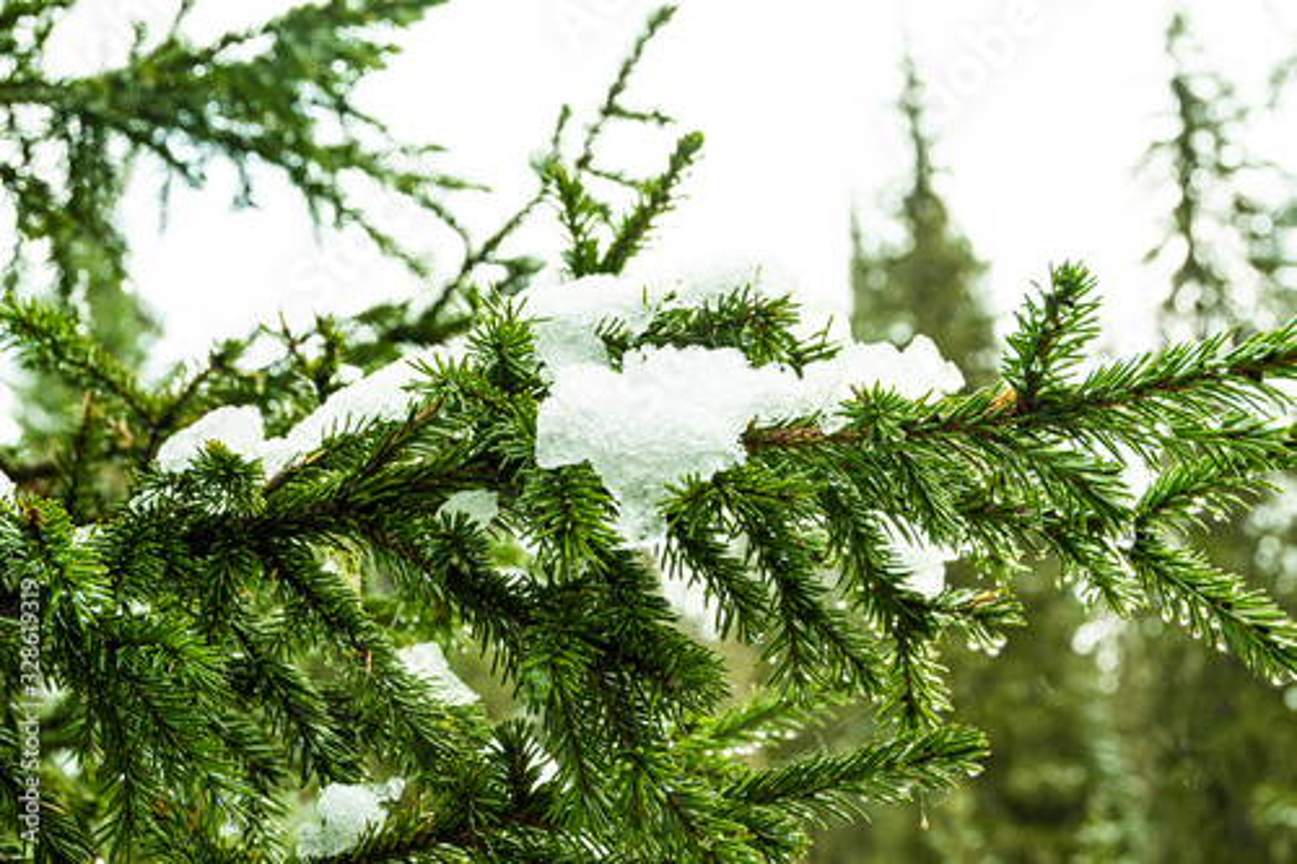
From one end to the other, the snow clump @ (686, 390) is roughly 20.0 cm.
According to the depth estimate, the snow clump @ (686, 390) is 50.8 cm from the camera.
